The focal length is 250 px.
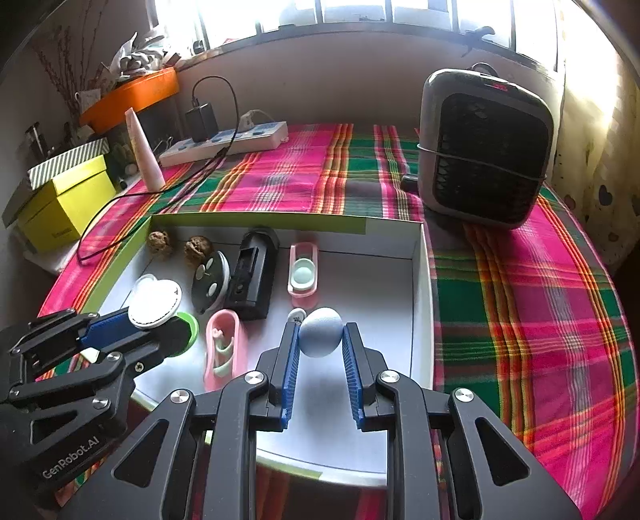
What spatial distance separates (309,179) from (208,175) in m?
0.16

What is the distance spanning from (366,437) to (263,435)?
54mm

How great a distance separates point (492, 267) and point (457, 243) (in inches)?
1.43

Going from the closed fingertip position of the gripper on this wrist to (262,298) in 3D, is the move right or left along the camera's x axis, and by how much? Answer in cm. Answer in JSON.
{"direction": "left", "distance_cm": 3.5}

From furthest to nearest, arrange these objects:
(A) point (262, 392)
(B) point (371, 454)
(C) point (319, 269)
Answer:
1. (C) point (319, 269)
2. (B) point (371, 454)
3. (A) point (262, 392)

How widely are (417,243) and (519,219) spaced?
0.12 m

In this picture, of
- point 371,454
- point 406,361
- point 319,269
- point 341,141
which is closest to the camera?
point 371,454

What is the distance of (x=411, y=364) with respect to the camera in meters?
0.12

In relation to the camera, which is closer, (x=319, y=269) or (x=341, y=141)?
(x=319, y=269)

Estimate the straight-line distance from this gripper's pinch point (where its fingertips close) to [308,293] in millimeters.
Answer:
25

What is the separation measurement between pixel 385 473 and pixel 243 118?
0.47m

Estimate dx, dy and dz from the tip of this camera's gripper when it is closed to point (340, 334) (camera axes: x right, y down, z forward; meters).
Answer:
(0.010, -0.005, -0.015)

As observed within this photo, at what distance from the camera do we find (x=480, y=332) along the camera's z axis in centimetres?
12.9

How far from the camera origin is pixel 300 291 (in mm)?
141

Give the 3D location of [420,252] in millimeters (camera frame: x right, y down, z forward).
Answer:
(63, -10, 141)

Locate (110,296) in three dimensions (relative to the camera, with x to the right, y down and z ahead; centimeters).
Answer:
(-18.0, 2.4, 15.6)

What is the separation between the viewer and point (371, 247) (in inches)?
6.64

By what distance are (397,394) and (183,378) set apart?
130mm

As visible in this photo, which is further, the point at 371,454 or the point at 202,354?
the point at 202,354

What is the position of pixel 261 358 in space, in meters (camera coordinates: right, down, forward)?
(-0.023, 0.036, 0.092)

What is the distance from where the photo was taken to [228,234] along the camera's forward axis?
191mm

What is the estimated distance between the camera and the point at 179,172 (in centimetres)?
35.2

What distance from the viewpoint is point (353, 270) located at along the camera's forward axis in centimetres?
17.0

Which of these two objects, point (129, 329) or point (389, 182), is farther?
point (389, 182)

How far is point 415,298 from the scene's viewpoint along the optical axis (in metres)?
0.15

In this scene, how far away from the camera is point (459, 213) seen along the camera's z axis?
18.4 cm

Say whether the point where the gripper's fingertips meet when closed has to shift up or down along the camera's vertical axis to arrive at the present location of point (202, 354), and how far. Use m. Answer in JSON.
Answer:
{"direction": "down", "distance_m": 0.019}
